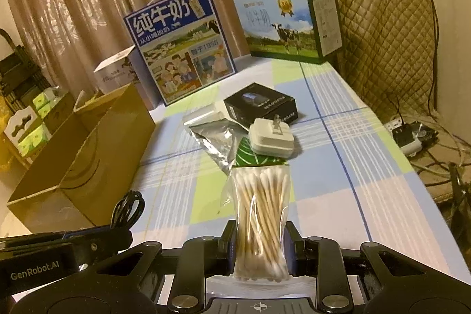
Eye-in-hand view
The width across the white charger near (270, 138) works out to 7 cm.
